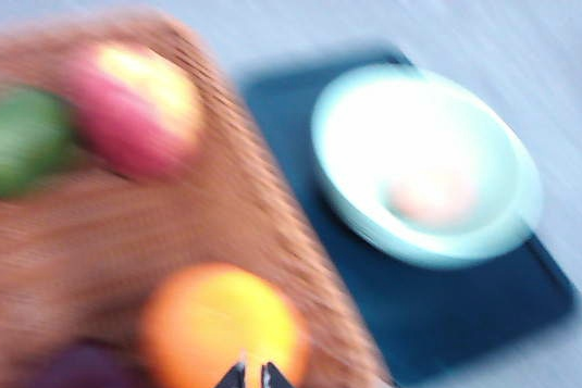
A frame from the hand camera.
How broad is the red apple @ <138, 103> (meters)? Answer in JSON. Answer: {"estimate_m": 0.078}
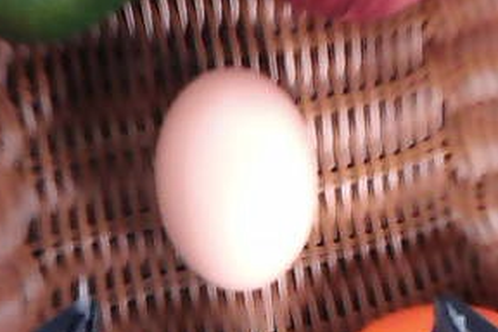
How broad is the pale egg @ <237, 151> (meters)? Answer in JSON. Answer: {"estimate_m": 0.043}
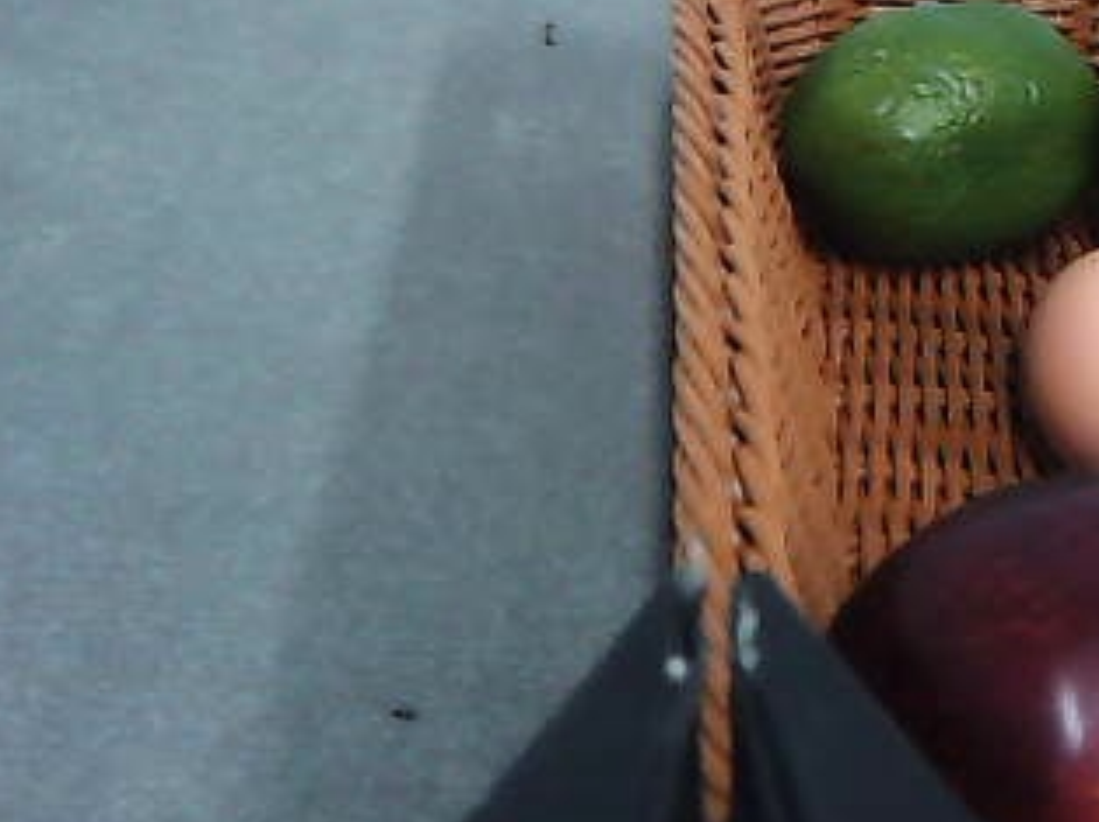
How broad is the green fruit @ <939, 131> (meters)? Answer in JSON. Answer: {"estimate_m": 0.072}
